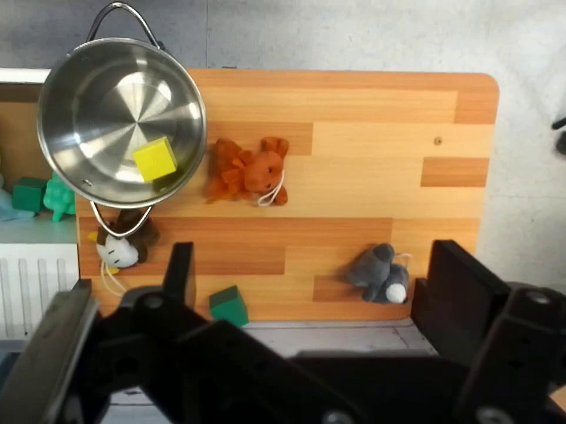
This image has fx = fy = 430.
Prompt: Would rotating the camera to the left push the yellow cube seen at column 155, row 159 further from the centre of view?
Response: no

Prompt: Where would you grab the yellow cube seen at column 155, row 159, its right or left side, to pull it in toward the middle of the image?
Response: right

